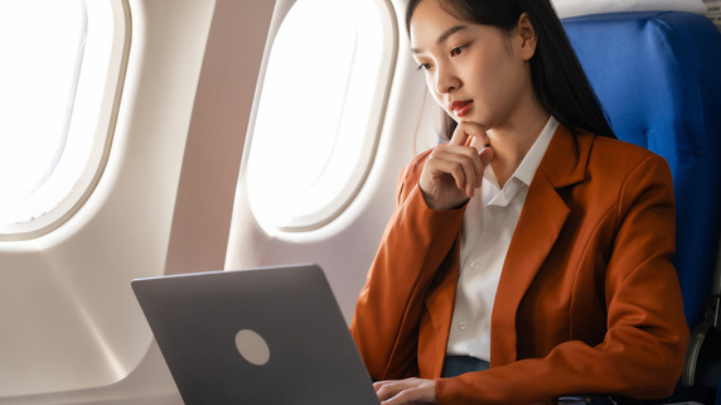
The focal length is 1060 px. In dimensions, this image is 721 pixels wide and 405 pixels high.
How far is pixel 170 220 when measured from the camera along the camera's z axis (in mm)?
2938

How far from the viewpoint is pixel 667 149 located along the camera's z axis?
7.89 ft

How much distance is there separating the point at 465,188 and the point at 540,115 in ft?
0.91

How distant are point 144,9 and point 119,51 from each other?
171mm

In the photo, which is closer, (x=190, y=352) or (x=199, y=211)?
(x=190, y=352)

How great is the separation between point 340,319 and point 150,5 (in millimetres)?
1452

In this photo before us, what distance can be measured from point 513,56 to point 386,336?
2.16 ft

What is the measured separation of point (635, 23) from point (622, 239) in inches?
27.8

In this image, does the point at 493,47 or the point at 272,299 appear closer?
the point at 272,299

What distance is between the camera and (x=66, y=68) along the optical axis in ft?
10.2

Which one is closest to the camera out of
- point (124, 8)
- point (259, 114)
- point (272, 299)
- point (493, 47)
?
point (272, 299)

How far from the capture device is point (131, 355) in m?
2.99

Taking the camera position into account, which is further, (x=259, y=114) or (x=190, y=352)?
(x=259, y=114)

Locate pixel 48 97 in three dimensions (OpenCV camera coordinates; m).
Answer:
(-0.92, -0.31, 3.14)

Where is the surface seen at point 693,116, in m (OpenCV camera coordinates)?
(0.75, -0.19, 2.38)

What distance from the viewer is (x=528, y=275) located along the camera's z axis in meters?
2.12

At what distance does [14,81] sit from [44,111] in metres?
0.12

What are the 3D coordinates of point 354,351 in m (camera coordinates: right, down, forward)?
(-0.01, 0.24, 1.70)

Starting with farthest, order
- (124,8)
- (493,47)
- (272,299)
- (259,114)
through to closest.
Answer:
1. (259,114)
2. (124,8)
3. (493,47)
4. (272,299)

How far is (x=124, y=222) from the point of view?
3.01m

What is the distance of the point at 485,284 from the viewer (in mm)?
2217

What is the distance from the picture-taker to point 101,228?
2.99m

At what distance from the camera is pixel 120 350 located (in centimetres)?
300
